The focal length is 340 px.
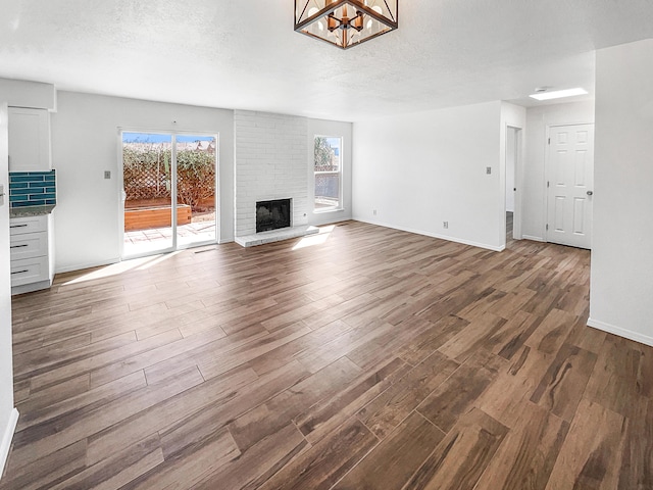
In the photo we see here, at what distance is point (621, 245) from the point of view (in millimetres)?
2947

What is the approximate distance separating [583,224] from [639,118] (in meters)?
3.72

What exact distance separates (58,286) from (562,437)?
5216 millimetres

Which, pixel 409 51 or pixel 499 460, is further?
pixel 409 51

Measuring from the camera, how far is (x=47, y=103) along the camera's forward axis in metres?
4.14

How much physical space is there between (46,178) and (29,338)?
222cm

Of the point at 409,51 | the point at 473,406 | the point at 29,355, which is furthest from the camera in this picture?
the point at 409,51

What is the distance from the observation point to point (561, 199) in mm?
6098

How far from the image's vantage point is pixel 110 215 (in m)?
5.14

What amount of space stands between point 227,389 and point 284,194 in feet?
17.5

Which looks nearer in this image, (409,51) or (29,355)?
(29,355)

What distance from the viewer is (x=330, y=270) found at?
15.9 feet

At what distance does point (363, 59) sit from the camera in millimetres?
3387

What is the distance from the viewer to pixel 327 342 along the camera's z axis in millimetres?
2854

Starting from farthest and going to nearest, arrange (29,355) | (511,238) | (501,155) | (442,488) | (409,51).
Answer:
(511,238) > (501,155) > (409,51) > (29,355) > (442,488)

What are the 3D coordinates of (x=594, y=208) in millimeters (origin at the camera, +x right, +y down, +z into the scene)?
(2410, -326, 3062)

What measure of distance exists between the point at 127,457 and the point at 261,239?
487 centimetres

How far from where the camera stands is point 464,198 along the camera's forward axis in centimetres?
620

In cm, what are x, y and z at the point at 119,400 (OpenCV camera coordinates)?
(-130, 98, 214)

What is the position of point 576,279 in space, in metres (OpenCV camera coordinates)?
(3.25, 0.44, 4.42)

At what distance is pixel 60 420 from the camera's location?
1963 mm

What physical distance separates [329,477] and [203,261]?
4.24 metres
